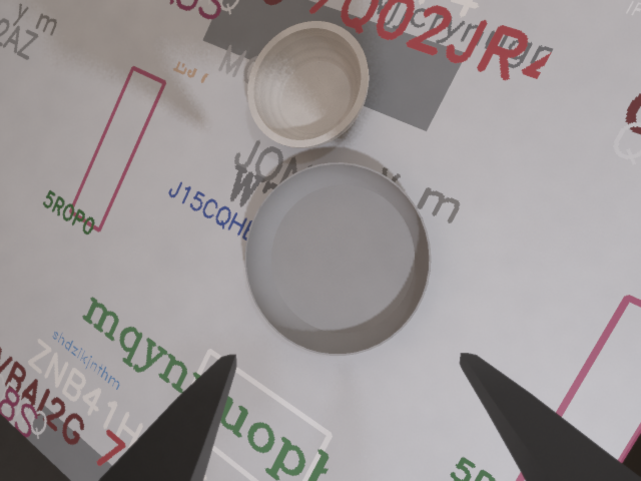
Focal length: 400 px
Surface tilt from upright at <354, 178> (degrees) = 42
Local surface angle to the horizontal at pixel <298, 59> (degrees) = 45
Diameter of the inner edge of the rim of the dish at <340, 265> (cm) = 11.7
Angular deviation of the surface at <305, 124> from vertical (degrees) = 90
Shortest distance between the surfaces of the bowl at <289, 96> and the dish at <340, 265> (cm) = 1.2
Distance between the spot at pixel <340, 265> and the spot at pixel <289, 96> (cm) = 12.3
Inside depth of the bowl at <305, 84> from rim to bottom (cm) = 2.0
